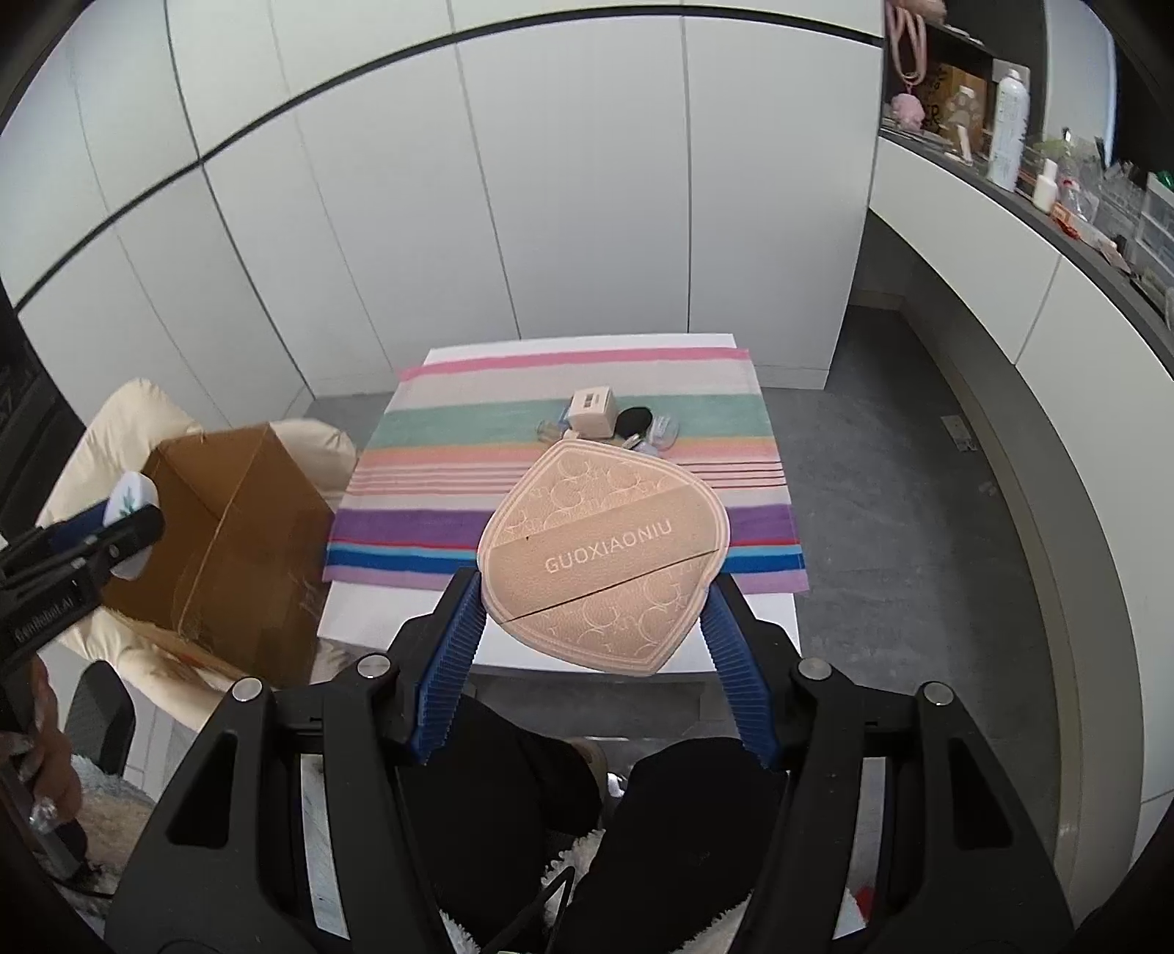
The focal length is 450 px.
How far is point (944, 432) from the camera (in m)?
1.084
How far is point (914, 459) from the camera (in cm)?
104.0
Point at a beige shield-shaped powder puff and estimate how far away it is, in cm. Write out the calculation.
Pixel: (604, 561)
Edge pixels: (496, 509), (704, 601)
Size in the image = √((704 − 496)² + (601 − 509)²) = 227 px
Real size ≈ 6.0 cm
Distance from the camera = focal length × real size ÷ size in the image = 450 × 6.0 ÷ 227 = 11.9 cm
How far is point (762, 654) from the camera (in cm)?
7.7
